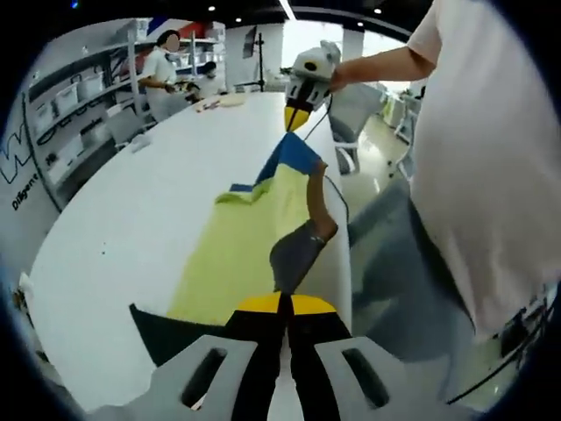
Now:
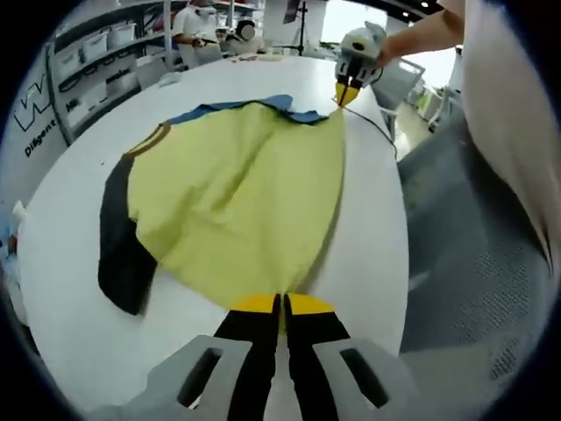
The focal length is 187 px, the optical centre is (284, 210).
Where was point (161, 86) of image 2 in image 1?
[134, 151]
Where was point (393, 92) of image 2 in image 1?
[351, 120]
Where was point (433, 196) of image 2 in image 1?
[373, 258]
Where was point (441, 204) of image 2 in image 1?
[378, 267]
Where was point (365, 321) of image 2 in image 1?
hidden
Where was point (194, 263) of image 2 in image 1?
hidden
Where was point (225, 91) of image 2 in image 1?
[193, 163]
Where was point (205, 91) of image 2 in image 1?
[176, 163]
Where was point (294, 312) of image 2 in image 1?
on the gripper
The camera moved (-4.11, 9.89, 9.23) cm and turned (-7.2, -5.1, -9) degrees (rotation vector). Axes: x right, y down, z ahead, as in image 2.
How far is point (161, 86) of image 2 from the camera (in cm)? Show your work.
In image 1: (134, 151)
Lens distortion: too large to triangulate
Estimated depth ≈ 63.0 cm
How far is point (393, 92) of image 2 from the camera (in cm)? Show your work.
In image 1: (351, 120)
Lens distortion: too large to triangulate
Estimated depth ≈ 73.2 cm
